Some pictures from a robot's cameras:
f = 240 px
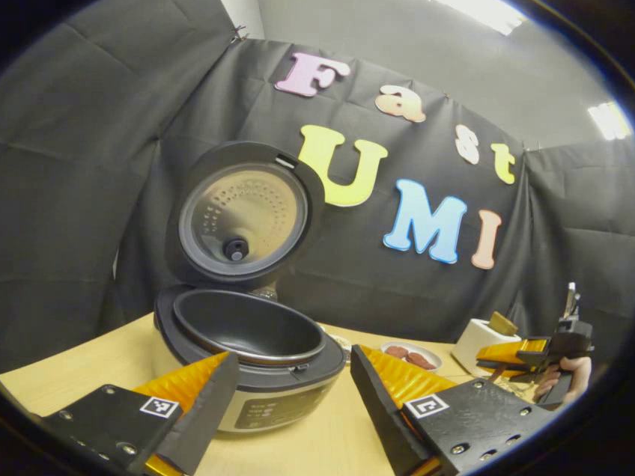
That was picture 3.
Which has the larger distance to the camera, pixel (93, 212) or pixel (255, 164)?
Pixel (93, 212)
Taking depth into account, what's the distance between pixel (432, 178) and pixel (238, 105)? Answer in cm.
89 cm
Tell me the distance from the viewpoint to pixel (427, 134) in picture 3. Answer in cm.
95 cm
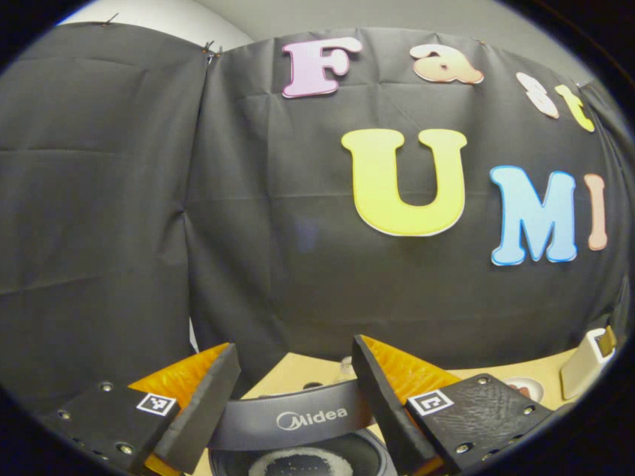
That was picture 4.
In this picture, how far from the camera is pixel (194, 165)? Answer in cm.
70 cm
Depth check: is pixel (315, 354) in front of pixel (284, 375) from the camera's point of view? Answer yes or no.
No
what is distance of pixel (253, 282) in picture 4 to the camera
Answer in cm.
67 cm
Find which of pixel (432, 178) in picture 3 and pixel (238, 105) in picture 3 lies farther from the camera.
Pixel (432, 178) in picture 3
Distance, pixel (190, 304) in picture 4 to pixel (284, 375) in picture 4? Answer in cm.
39 cm
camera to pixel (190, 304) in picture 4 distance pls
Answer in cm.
68 cm
